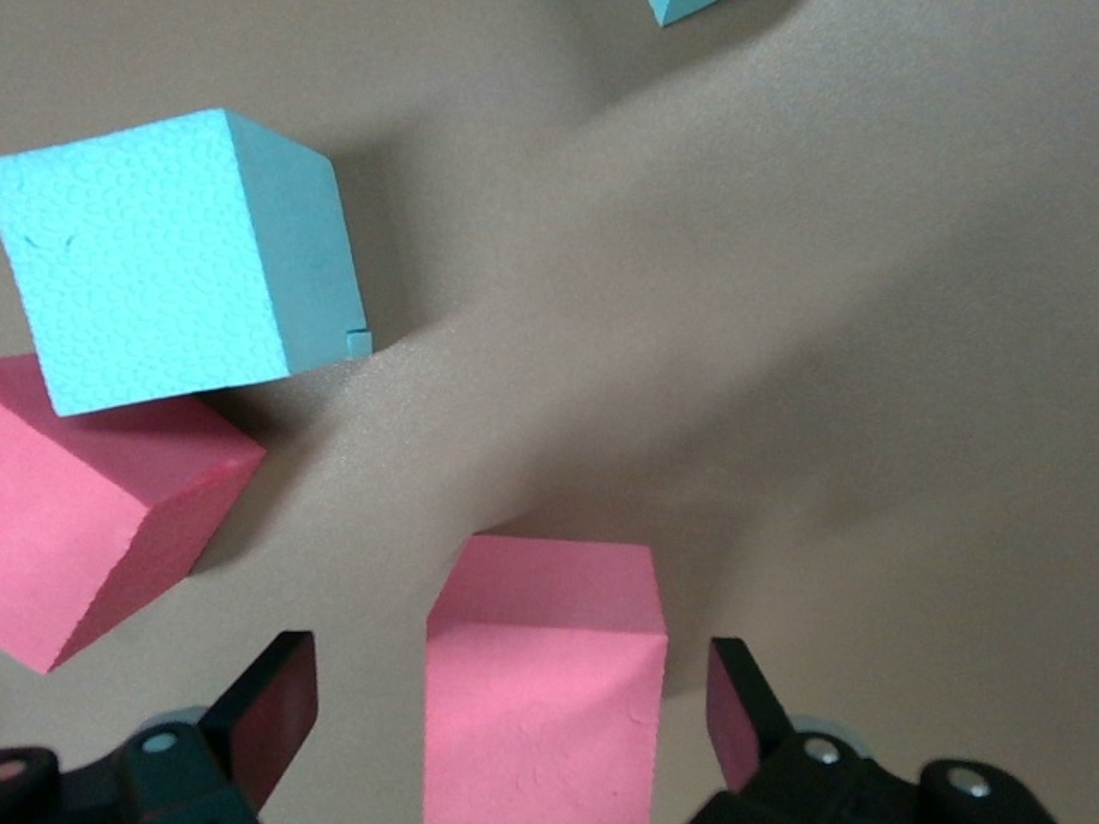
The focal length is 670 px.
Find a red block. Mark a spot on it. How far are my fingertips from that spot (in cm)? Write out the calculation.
Where the fingertips would meet: at (513, 670), depth ≈ 16.4 cm
Red block: at (546, 680), depth ≈ 16.5 cm
Ahead = object depth - fingertip depth = 16.5 - 16.4 = 0.1 cm
Right of the fingertips ≈ 0.8 cm
Down from the fingertips ≈ 0.3 cm
Straight-line distance = sqrt(ahead^2 + right^2 + down^2) = sqrt(0.1^2 + 0.8^2 + 0.3^2) = 0.9 cm
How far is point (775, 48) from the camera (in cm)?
18.7
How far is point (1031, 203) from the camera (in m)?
0.19
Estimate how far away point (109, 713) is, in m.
0.24
